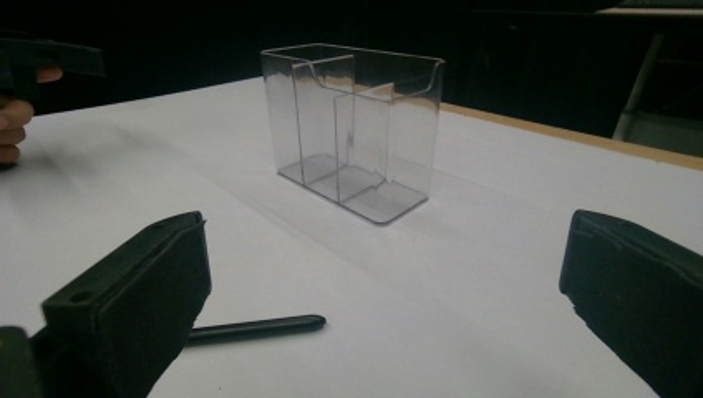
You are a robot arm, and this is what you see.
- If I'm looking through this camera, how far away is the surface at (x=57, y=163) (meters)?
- Roughly 0.342m from the viewpoint.
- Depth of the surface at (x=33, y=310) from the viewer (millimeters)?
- It's about 183mm away.
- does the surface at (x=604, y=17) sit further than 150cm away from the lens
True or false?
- false
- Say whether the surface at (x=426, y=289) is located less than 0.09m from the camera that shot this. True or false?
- false
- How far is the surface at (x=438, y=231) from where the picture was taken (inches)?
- That's 9.6in.
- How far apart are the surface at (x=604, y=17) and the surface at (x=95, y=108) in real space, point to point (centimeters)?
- 113.8cm
